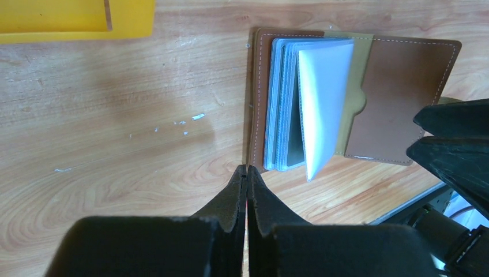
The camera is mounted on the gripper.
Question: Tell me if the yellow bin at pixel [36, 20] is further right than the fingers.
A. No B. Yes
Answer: A.

